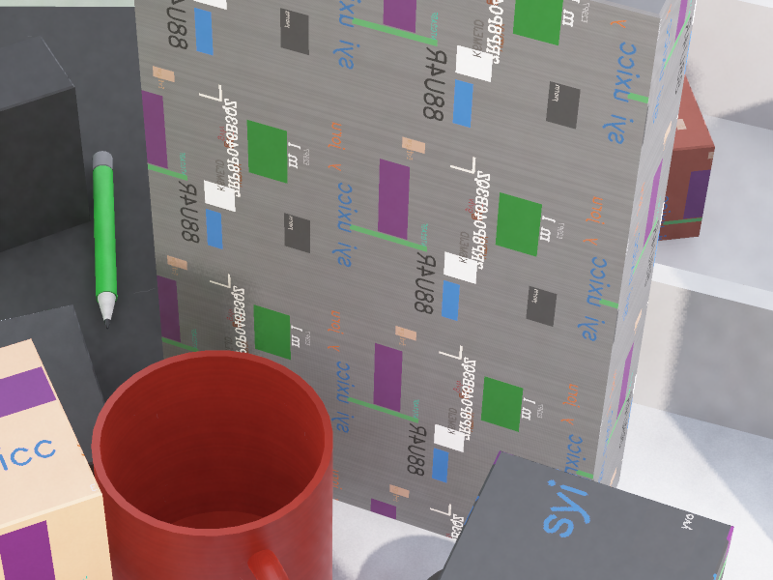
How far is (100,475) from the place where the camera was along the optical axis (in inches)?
29.20

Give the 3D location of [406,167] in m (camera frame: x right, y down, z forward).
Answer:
(0.007, -0.041, 0.713)

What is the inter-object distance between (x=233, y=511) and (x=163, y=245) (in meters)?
0.124

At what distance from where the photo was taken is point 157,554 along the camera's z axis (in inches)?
29.05

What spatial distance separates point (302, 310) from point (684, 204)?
9.34 inches

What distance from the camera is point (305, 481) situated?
2.656 feet

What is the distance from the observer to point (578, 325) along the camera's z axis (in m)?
0.733

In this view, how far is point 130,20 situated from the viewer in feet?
3.515

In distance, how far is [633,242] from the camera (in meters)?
0.710

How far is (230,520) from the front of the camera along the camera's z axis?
846 millimetres

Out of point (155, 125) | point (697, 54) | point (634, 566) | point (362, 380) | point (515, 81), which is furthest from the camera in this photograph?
point (697, 54)

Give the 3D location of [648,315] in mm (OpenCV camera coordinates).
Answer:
(107, 10, 860)

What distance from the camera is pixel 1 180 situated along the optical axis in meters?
0.925

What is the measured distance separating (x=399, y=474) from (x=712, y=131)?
0.929ft

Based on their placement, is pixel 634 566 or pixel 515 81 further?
pixel 515 81

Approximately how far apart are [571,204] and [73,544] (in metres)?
0.197

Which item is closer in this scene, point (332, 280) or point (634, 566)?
point (634, 566)

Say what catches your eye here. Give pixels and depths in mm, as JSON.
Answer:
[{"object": "pen", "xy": [104, 234], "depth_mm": 951}]
